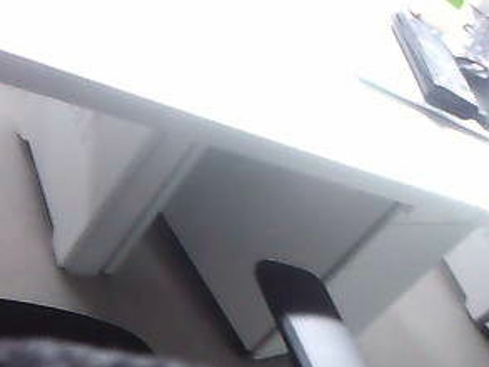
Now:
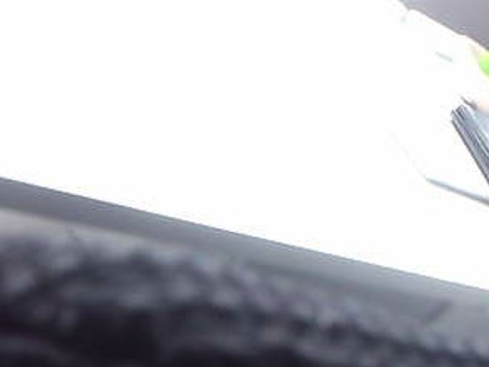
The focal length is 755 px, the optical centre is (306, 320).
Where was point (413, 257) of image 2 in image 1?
[335, 148]
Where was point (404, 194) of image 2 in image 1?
[334, 91]
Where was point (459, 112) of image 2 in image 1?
[398, 18]
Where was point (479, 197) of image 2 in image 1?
[413, 103]
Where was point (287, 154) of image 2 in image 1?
[217, 40]
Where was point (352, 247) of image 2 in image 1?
[274, 132]
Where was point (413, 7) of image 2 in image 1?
out of view
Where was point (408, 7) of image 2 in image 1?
out of view
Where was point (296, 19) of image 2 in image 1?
out of view
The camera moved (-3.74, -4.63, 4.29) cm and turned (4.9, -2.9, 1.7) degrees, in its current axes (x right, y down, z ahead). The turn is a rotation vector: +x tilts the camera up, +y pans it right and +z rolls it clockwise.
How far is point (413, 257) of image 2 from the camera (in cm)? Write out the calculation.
In image 1: (335, 148)
Lens distortion: small
Corrected for the turn = (335, 148) rotated by (-4.9, 2.9, -1.7) degrees = (369, 213)
Shift in x = 369 - 413 = -44 px
Pixels from centre = 369 - 306 = 63 px
Depth = (focal length * move right - pixels from centre * move ahead) / shift = (755 * (-3.74) - 63 * 4.29) / (-44) = (-2823.7 - 270.27) / (-44) = -3093.97 / (-44) = 70.3 cm
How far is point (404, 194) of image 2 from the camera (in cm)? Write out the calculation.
In image 1: (334, 91)
Lens distortion: small
Corrected for the turn = (334, 91) rotated by (-4.9, 2.9, -1.7) degrees = (366, 158)
Shift in x = 366 - 404 = -38 px
Pixels from centre = 366 - 306 = 60 px
Depth = (focal length * move right - pixels from centre * move ahead) / shift = (755 * (-3.74) - 60 * 4.29) / (-38) = (-2823.7 - 257.4) / (-38) = -3081.1 / (-38) = 81.1 cm
